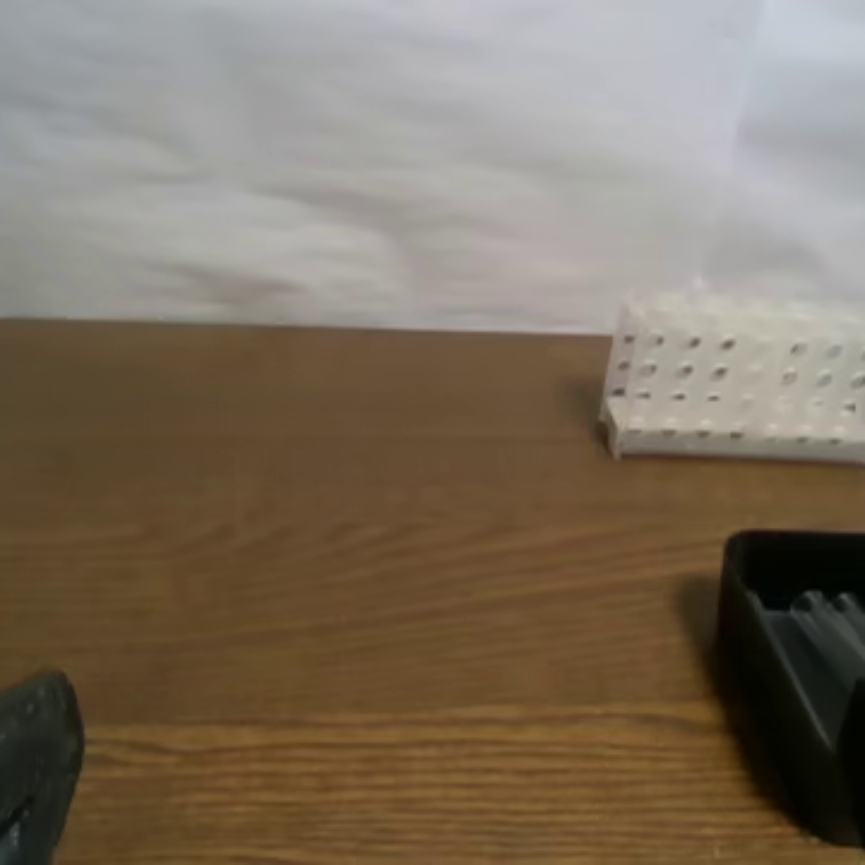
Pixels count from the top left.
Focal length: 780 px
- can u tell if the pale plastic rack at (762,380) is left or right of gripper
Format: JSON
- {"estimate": "right"}
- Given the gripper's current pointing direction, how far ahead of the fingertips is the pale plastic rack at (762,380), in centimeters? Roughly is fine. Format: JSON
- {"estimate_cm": 38}
